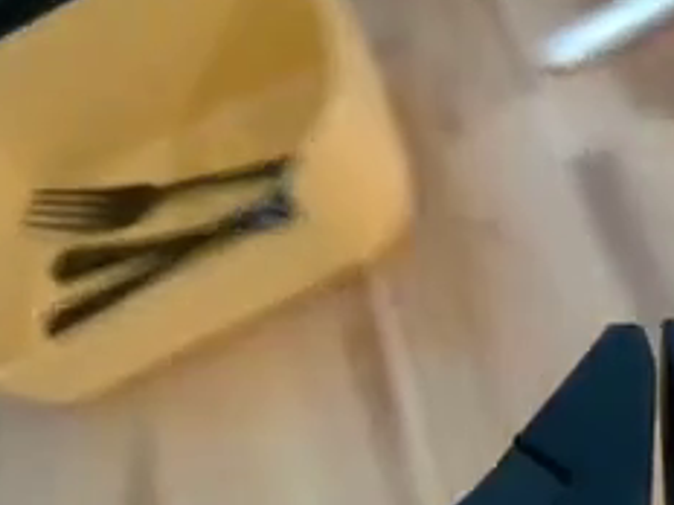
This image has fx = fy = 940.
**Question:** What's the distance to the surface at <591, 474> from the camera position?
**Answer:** 6.7 centimeters

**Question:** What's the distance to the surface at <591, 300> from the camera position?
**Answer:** 31.8 centimeters

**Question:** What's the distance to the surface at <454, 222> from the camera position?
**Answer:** 36.6 centimeters

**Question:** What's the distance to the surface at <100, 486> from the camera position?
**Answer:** 39.5 centimeters

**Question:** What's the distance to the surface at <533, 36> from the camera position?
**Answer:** 39.0 centimeters

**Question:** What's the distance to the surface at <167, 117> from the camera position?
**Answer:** 45.9 centimeters

